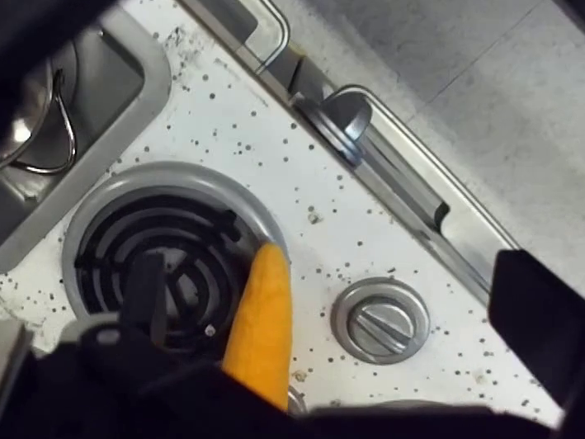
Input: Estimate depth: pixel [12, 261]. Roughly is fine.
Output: ~14 inches
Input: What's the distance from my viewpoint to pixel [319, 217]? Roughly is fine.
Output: ~13 inches
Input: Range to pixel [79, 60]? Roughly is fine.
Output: ~13 inches
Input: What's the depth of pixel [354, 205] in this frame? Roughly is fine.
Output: ~13 inches
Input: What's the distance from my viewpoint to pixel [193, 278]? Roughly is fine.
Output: ~14 inches
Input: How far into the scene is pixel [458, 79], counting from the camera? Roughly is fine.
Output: ~34 inches
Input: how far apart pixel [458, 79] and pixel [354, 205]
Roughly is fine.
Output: ~23 inches
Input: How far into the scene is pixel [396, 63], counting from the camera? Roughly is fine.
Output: ~34 inches
